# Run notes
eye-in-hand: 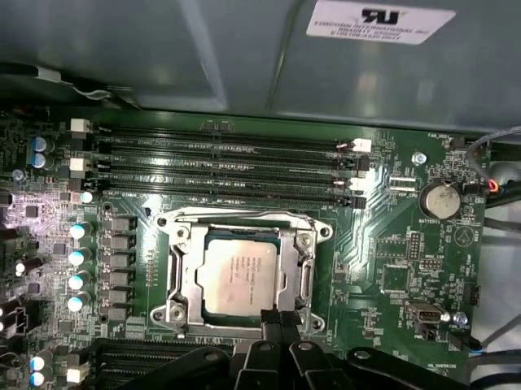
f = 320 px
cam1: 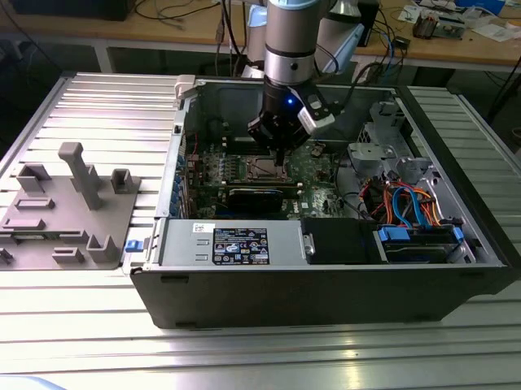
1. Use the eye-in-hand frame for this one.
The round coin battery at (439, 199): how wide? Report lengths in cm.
2.3
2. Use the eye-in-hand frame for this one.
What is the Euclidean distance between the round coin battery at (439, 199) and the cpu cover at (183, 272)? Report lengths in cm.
15.2
